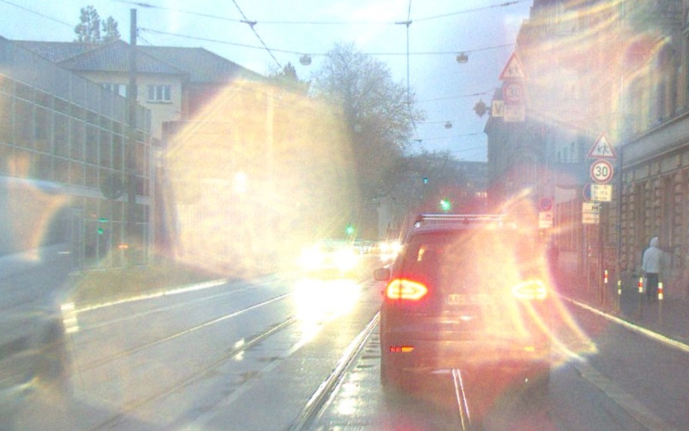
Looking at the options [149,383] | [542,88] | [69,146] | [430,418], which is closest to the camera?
[430,418]

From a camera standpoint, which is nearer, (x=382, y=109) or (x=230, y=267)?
(x=382, y=109)

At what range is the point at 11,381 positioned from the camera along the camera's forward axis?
11.2 metres

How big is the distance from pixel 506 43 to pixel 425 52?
7.24 feet

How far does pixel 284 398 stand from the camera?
13096mm

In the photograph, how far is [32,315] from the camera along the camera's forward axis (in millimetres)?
11618

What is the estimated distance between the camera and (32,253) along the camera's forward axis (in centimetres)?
1165

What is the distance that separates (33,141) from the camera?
1733 inches

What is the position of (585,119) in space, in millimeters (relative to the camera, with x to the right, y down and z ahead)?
(6405, -2458, 34831)

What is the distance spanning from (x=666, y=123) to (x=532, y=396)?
2268 centimetres

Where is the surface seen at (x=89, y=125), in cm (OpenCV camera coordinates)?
(-941, -316, 5057)

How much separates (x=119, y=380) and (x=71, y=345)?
1.50m

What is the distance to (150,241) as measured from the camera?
62439 millimetres

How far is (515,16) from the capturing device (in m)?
34.9

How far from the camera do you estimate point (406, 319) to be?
1313cm

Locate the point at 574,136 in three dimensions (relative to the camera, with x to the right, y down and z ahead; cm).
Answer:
(613, -202, 3487)

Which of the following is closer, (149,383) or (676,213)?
(149,383)

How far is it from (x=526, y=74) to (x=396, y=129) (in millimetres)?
3718

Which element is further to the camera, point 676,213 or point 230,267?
point 230,267

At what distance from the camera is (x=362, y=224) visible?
13291mm

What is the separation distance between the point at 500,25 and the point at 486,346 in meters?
23.0

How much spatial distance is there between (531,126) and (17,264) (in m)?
25.2

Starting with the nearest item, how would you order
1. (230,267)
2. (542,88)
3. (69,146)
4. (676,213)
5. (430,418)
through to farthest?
(430,418) → (542,88) → (676,213) → (69,146) → (230,267)
